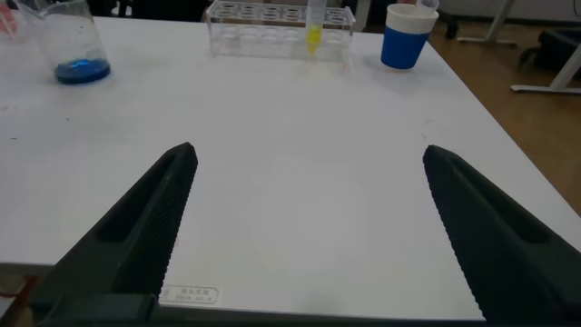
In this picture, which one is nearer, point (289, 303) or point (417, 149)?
point (289, 303)

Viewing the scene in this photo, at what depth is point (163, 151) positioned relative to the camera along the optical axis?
329 mm

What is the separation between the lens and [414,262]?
244 mm

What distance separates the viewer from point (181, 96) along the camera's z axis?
0.414 m

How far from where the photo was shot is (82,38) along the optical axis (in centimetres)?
39.1

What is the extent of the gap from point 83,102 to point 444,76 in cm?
55.8

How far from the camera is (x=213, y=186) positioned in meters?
0.295

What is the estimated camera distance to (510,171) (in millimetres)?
333

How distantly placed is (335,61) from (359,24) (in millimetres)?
1354

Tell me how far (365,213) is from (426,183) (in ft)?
0.276

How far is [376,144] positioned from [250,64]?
264 mm

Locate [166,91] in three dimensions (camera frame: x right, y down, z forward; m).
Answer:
(-0.176, -0.109, 0.424)

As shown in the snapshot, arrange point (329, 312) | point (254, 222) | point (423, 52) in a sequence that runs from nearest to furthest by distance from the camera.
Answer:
point (329, 312), point (254, 222), point (423, 52)

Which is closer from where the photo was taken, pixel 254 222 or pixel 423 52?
pixel 254 222

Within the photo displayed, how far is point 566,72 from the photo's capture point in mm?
1900

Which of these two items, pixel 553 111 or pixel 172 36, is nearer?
pixel 172 36

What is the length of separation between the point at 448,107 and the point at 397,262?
28.6cm

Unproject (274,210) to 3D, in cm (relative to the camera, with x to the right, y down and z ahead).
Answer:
(-1.3, 4.1, 27.6)

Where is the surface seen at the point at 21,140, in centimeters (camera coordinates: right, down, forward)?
(-30.3, -3.0, 33.1)

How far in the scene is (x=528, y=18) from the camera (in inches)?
124.99

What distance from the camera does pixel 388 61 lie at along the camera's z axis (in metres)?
0.502

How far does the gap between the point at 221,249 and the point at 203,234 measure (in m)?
0.022

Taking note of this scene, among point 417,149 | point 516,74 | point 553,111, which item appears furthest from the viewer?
point 516,74
